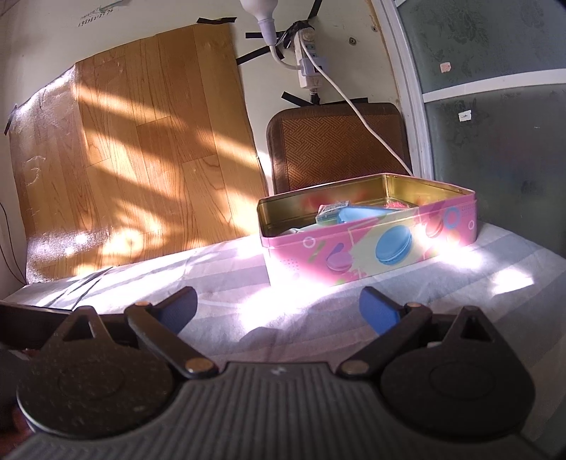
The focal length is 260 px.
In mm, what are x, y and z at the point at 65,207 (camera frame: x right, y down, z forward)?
(-592, -54, 561)

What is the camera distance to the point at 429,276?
0.257 m

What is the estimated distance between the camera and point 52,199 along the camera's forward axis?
547 millimetres

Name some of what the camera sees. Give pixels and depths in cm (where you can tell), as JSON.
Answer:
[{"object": "tin", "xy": [371, 243], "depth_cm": 28.2}, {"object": "sheet", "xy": [353, 311]}]

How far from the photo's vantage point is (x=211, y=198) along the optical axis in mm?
620

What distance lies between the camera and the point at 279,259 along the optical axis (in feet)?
0.920

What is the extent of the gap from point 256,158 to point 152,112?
0.283m

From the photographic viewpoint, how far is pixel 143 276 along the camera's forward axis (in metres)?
0.443

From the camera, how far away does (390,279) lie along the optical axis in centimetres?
27.4

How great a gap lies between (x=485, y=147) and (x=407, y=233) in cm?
33.6

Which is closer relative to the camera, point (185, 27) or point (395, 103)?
point (185, 27)

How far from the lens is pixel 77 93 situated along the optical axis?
1.544ft

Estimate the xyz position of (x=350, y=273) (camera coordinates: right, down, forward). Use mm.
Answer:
(83, 54, 289)

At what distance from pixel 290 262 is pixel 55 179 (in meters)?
0.708

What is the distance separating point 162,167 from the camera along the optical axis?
1.910ft

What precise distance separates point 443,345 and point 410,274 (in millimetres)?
242

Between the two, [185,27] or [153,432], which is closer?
[153,432]

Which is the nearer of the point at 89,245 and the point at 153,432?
the point at 153,432
